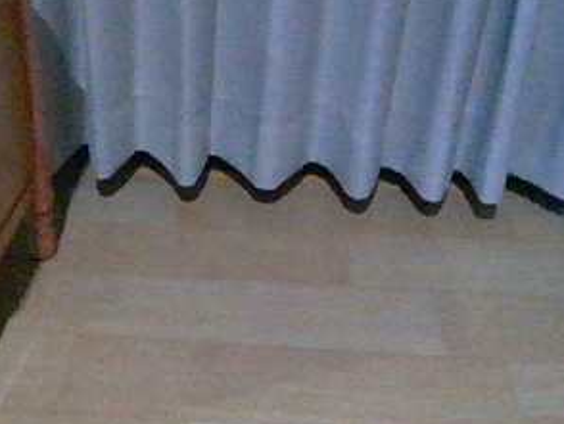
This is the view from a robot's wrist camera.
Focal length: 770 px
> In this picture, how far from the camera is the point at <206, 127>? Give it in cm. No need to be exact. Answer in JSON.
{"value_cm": 112}
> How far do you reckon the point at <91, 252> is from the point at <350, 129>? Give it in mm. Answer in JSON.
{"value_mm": 415}
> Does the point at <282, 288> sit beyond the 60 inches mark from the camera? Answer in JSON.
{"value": false}
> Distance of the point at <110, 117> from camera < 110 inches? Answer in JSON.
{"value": true}
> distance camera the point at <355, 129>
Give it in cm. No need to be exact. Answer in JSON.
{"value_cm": 113}
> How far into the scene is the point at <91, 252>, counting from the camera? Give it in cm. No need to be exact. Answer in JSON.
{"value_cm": 106}
